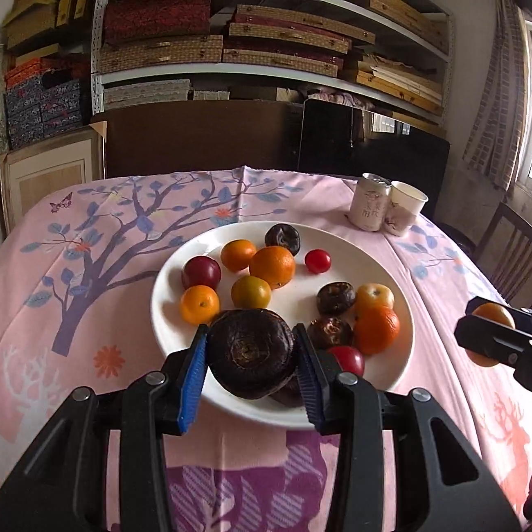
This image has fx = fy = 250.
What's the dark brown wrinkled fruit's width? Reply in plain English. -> roughly 3.7 cm
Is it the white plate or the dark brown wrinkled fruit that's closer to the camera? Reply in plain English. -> The dark brown wrinkled fruit sits closer.
